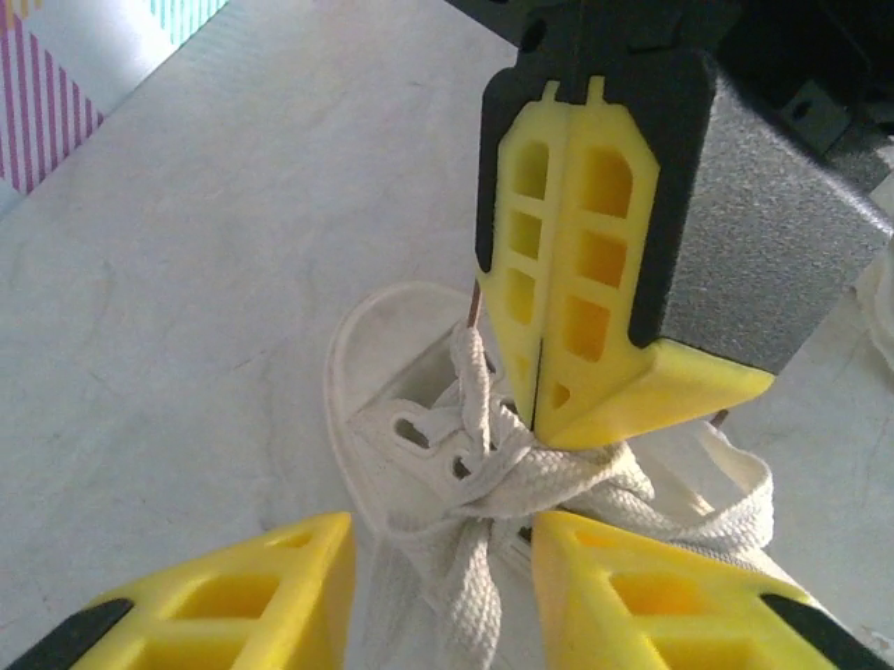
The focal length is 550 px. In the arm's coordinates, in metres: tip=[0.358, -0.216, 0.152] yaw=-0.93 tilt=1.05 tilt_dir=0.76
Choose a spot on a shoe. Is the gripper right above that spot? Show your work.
Shoe: pixel (411, 475)
Spot straight below the gripper: (514, 624)
Gap right in the picture: about -0.028 m
Gap up in the picture: about 0.043 m
Picture right, in the arm's axes = (cos(yaw), sin(yaw)) = (cos(-0.93), sin(-0.93)) = (0.598, -0.802)
Picture up, in the arm's axes = (-sin(yaw), cos(yaw)) = (0.802, 0.598)
Move = gap right * picture right + gap up * picture up = -0.028 * (0.598, -0.802) + 0.043 * (0.802, 0.598) = (0.018, 0.048) m
Target = tip + move = (0.358, -0.216) + (0.018, 0.048) = (0.376, -0.168) m
Distance to move = sqrt(0.018^2 + 0.048^2) = 0.051 m
Lined up (within 0.02 m)? 0.051 >= 0.02, so no
